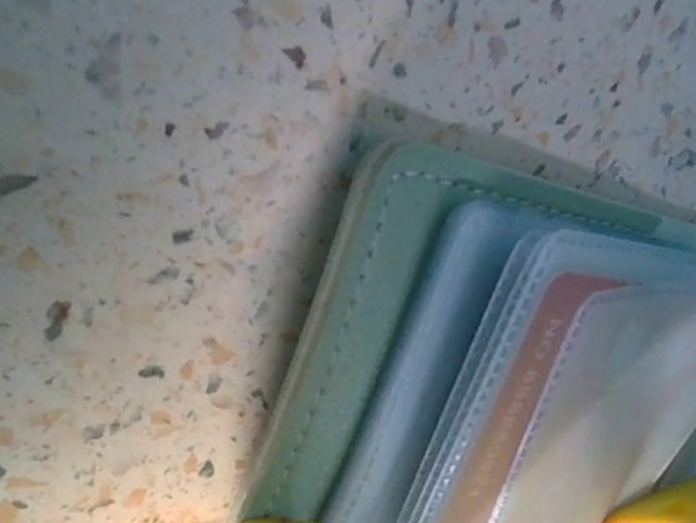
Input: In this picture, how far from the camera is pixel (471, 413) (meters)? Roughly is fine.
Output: 0.10
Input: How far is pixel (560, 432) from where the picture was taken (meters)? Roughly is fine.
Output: 0.12
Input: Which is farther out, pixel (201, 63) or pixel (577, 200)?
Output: pixel (577, 200)
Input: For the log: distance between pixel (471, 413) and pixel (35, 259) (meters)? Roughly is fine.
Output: 0.07
